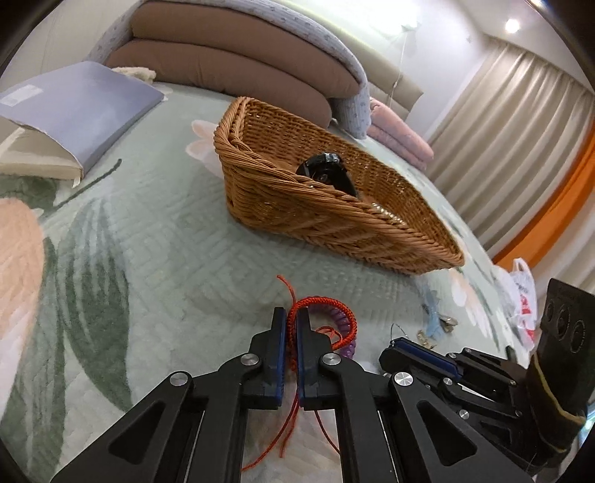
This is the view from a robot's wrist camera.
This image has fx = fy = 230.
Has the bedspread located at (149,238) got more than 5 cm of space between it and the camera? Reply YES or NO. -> YES
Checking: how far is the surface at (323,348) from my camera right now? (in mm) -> Close to 89 mm.
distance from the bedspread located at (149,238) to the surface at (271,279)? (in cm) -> Roughly 8.6 cm.
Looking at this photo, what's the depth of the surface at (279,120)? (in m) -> That's 0.243 m.
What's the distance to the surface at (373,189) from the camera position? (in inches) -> That's 12.7 in.
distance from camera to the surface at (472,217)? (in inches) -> It's roughly 56.8 in from the lens.
